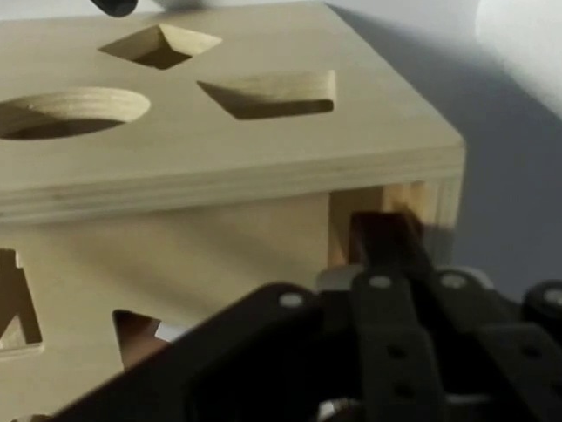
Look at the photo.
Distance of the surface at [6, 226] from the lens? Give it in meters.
0.141 meters

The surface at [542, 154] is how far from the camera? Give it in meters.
0.337 meters

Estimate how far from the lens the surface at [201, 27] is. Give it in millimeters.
236 millimeters

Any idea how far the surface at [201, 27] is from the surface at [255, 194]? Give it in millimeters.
114 millimeters

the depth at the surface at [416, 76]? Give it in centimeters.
29.7 centimeters

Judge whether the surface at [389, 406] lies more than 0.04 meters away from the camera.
Yes

